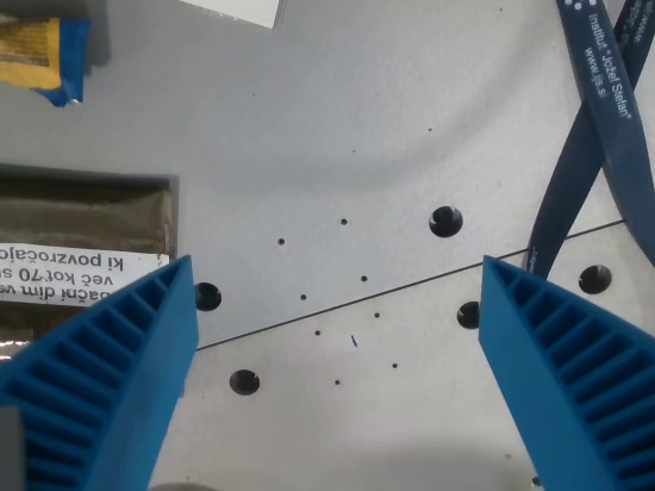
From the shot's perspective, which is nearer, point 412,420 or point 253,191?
point 253,191

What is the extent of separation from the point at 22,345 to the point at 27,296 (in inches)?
1.06

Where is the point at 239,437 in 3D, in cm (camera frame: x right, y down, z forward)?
(-5.4, 11.9, 44.5)

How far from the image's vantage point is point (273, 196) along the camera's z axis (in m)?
0.382

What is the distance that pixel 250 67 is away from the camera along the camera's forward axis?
0.355 m

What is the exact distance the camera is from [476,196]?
382 mm

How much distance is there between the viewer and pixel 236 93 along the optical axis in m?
0.360

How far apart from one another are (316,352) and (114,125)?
0.167 metres

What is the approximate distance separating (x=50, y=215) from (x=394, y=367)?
0.208 metres

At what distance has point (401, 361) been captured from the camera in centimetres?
42.3

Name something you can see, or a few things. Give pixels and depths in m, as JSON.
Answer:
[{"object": "grey table", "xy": [350, 125], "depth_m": 0.367}, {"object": "navy lanyard", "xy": [606, 101], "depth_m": 0.353}, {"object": "blue bag", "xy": [23, 48], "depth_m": 0.323}]

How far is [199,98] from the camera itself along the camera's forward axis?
14.23 inches

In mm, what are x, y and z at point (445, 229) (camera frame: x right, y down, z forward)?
(64, -9, 390)

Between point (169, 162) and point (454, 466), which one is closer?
point (169, 162)

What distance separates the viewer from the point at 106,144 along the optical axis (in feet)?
1.216

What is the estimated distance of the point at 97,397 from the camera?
11.0 cm

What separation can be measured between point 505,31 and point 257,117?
5.02 inches

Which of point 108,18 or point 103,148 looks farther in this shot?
point 103,148
